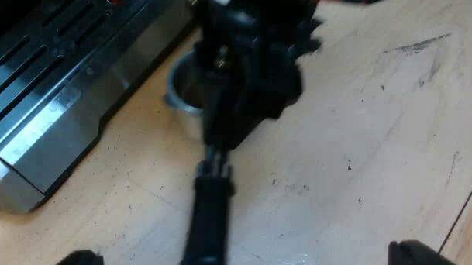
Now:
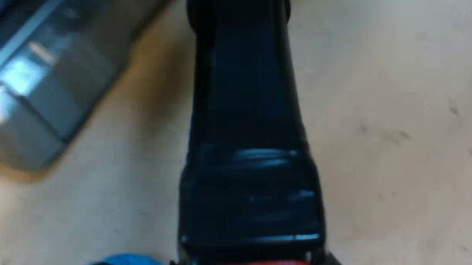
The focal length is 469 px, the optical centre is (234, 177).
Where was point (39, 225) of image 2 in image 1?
[25, 255]
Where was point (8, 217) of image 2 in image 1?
[5, 248]
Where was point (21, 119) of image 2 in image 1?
[11, 180]
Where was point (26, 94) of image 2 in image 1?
[15, 164]
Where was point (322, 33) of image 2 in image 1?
hidden
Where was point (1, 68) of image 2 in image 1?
out of view
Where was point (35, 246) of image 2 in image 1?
out of view
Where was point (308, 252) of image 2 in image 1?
on the gripper
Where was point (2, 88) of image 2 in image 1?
out of view
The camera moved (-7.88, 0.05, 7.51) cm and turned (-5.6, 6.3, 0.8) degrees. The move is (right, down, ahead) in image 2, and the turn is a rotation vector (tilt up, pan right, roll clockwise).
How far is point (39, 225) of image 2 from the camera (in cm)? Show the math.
Same point in image 1: (25, 255)
Lens distortion: small
With the camera's turn undone = (25, 255) rotated by (5.6, -6.3, -0.8) degrees = (-36, 215)
Parallax in x = -36 - 39 = -75 px
Pixels from centre = -36 - 234 = -270 px
Depth = (focal length * move right - pixels from centre * move ahead) / parallax = (469 * (-7.88) - (-270) * 7.51) / (-75) = (-3695.72 - (-2027.7)) / (-75) = -1668.02 / (-75) = 22.2 cm
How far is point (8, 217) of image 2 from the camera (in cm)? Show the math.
Same point in image 1: (5, 248)
Lens distortion: small
With the camera's turn undone = (5, 248) rotated by (5.6, -6.3, -0.8) degrees = (-59, 208)
Parallax in x = -59 - 8 = -67 px
Pixels from centre = -59 - 234 = -293 px
Depth = (focal length * move right - pixels from centre * move ahead) / parallax = (469 * (-7.88) - (-293) * 7.51) / (-67) = (-3695.72 - (-2200.43)) / (-67) = -1495.29 / (-67) = 22.3 cm
